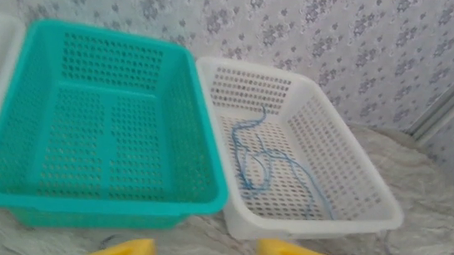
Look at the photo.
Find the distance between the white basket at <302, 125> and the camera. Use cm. 64.8 cm
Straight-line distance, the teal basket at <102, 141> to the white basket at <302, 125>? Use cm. 38.2 cm
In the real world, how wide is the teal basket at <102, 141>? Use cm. 25.3 cm
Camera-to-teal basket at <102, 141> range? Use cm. 50.8 cm
